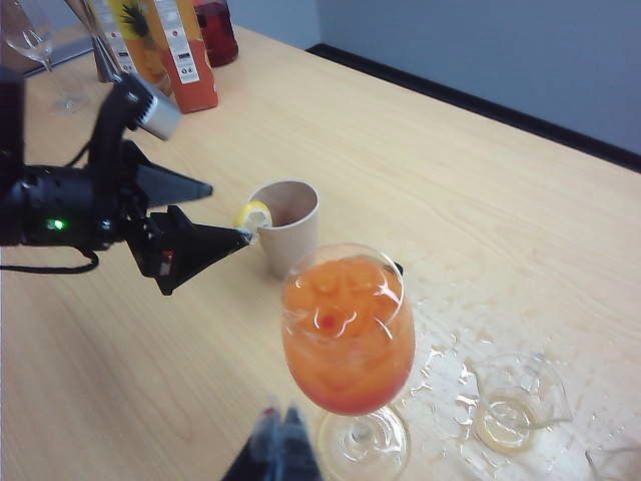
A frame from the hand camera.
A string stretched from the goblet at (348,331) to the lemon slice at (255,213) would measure 0.22 metres.
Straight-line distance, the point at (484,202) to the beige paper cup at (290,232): 0.26 metres.
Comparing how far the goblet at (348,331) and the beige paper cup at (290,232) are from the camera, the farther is the beige paper cup.
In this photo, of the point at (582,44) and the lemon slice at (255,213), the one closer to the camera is the lemon slice at (255,213).
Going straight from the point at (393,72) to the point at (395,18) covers 0.28 metres.
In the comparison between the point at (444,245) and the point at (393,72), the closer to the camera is the point at (444,245).
